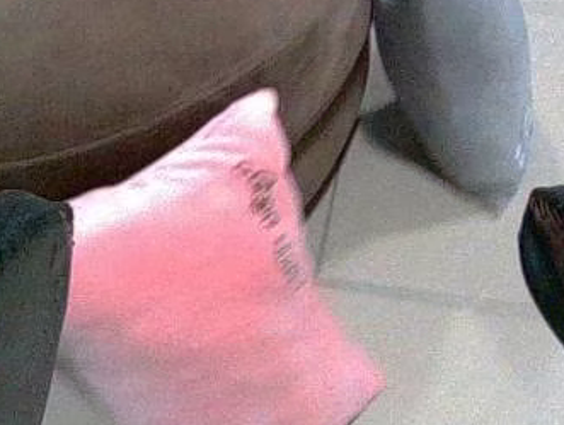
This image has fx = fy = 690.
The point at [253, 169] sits 21.2 in from the camera.
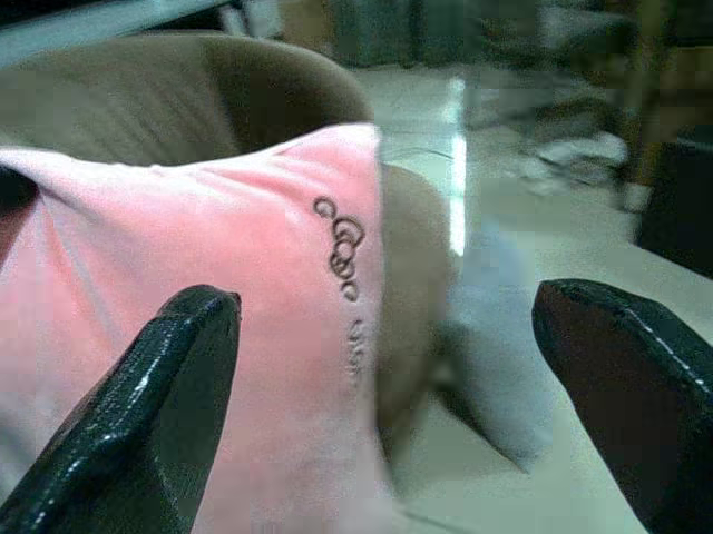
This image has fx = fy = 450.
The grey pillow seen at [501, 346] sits 27.5 in from the camera.
